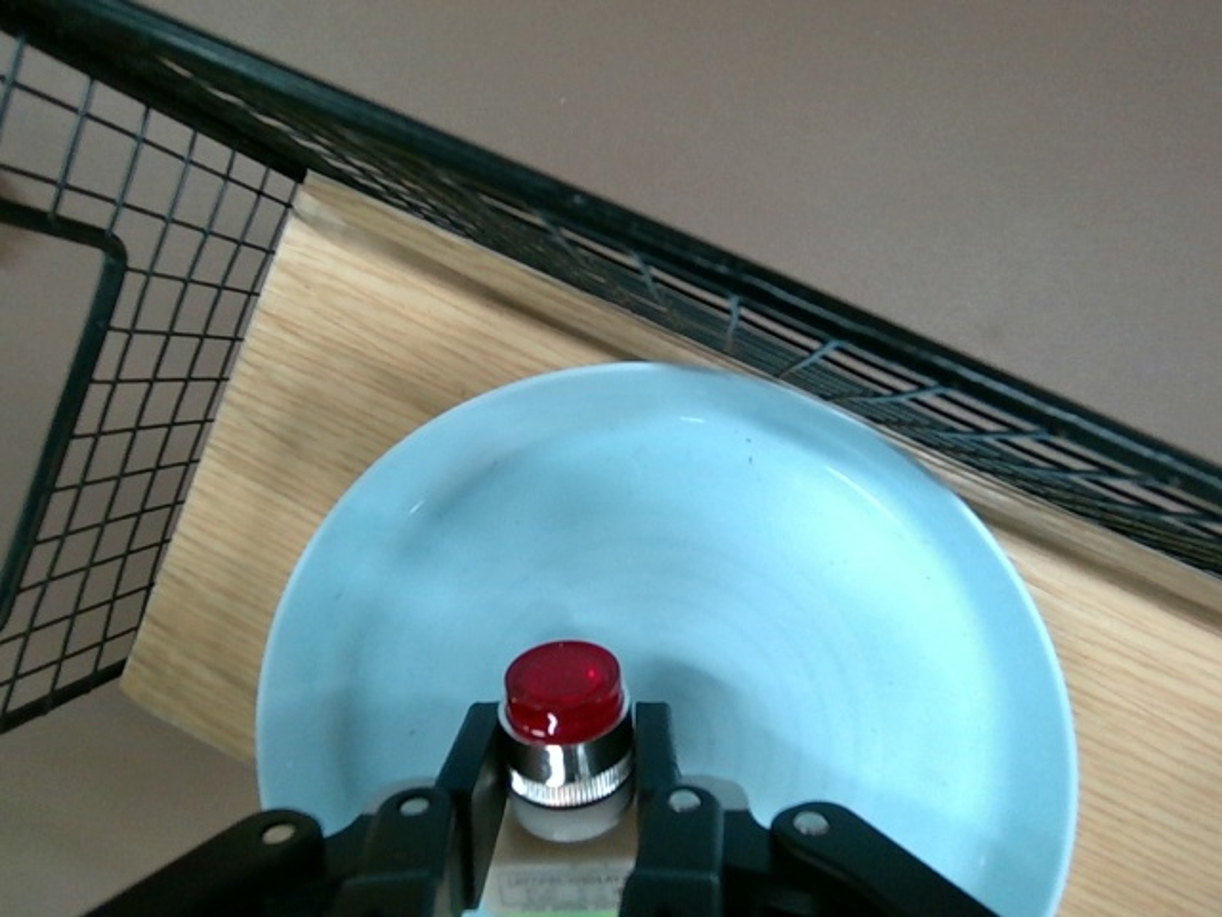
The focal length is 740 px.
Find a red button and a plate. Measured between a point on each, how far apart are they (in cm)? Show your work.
Red button: at (562, 686), depth ≈ 13.6 cm
Plate: at (787, 583), depth ≈ 17.7 cm
Difference in the image plane ≈ 5.2 cm
Depth difference = 17.7 - 13.6 = 4.1 cm
Total distance = sqrt(difference in the image plane^2 + depth difference^2) = sqrt(5.2^2 + 4.1^2) = 6.6 cm
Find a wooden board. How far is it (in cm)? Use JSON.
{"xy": [388, 319], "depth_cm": 18.5}
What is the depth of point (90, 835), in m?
0.403
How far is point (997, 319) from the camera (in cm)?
31.5
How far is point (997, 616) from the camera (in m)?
0.164
